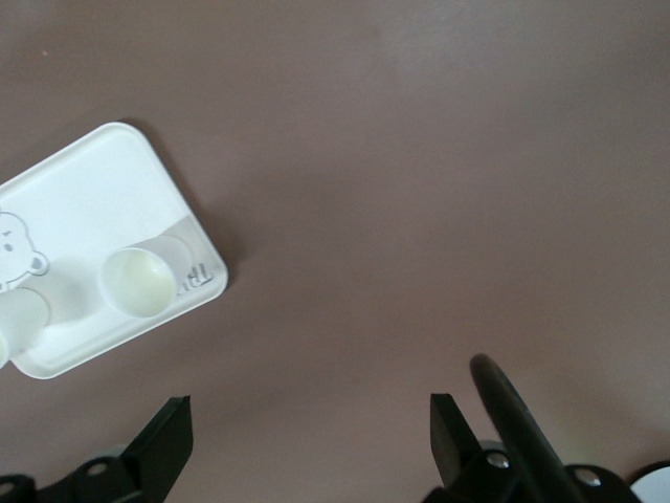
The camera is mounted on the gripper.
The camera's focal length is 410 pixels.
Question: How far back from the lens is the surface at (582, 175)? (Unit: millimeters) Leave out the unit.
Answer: 442

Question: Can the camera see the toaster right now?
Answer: No.

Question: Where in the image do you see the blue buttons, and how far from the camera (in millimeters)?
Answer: Not in frame.

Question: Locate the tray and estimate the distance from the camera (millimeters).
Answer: (95, 189), 452 millimetres

